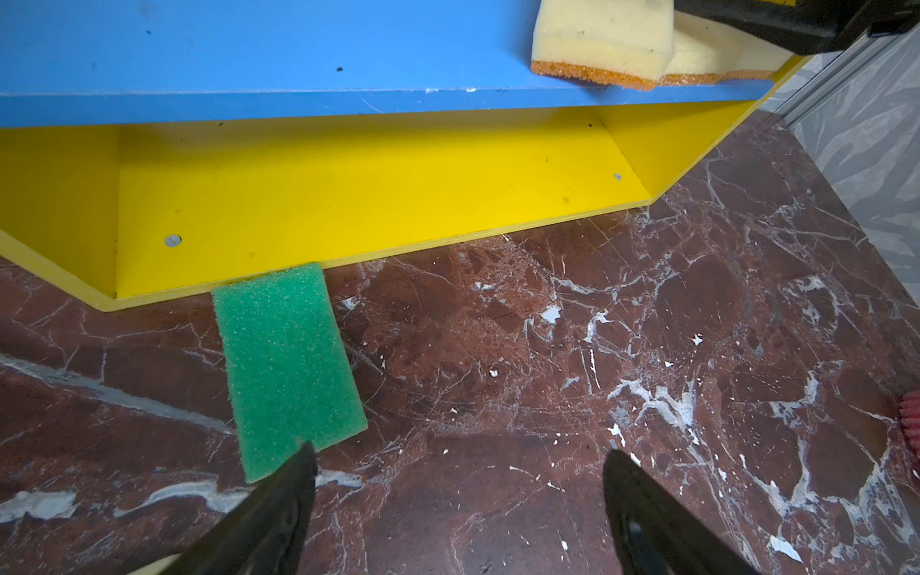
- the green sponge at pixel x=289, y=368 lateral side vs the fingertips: Left
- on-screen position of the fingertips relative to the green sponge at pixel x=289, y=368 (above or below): Below
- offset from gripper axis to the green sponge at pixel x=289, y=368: Left: 106mm, down: 48mm
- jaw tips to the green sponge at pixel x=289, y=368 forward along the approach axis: 102mm
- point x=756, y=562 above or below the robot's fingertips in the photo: Below
